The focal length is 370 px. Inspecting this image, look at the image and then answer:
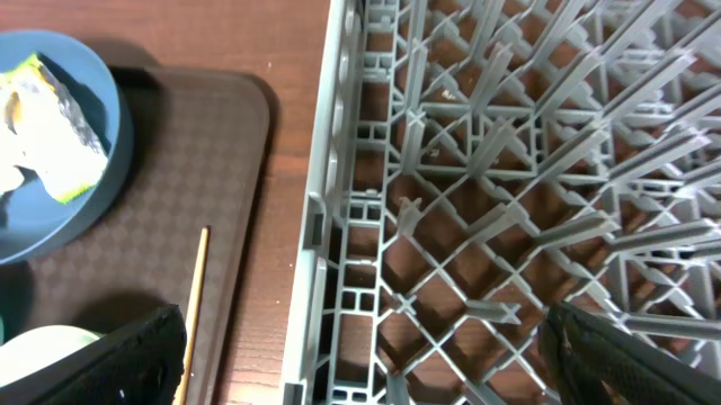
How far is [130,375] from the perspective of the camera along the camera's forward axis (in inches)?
2.93

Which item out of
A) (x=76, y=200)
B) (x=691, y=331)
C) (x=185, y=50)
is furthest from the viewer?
(x=185, y=50)

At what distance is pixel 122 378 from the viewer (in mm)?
72

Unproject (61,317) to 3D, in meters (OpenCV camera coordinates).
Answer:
(-0.237, 0.094, 0.291)

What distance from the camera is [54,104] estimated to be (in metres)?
0.305

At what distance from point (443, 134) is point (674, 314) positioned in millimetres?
206

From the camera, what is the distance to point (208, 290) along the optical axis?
0.289 metres

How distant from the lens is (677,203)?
270 mm

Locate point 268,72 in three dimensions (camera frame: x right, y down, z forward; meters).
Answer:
(-0.083, -0.120, 0.341)

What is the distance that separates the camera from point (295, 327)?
183 mm

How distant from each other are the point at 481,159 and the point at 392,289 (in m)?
0.113

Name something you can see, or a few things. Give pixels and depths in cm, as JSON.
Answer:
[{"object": "rack wall", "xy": [318, 207], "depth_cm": 20.5}, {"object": "stick", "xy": [190, 309], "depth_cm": 28.4}]

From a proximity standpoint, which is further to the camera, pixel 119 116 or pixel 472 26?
pixel 472 26

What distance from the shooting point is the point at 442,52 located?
0.324m

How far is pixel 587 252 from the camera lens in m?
0.276

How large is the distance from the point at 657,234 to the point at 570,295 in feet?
0.217

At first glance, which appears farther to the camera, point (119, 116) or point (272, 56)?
point (272, 56)

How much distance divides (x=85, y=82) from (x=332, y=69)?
0.854 ft
